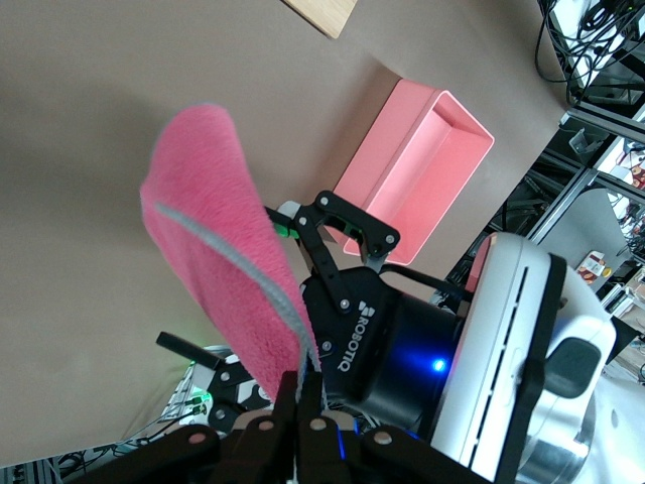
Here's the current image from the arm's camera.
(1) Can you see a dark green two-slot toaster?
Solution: no
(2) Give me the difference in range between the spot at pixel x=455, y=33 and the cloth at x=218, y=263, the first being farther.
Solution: 51.8 cm
